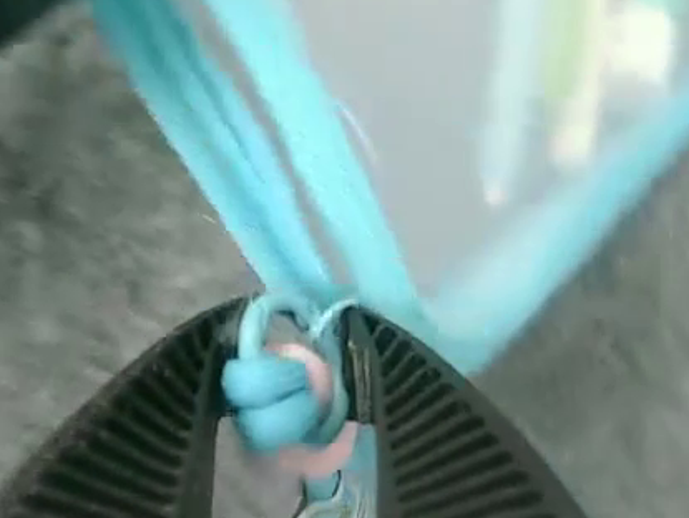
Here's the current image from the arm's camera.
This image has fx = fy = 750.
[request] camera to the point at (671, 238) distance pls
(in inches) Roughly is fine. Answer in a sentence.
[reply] The distance between the lens and the point at (671, 238) is 10 in.
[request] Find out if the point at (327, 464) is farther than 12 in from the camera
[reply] No
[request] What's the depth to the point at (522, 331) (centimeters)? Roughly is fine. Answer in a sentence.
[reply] Measured from the camera, the point at (522, 331) is 24 cm away.
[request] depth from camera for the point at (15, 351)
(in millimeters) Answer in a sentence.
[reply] Seen from the camera, the point at (15, 351) lies at a depth of 214 mm.
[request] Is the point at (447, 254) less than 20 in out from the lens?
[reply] Yes
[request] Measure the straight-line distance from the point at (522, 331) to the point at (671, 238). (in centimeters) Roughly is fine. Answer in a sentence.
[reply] The real-world distance between the point at (522, 331) and the point at (671, 238) is approximately 6 cm.
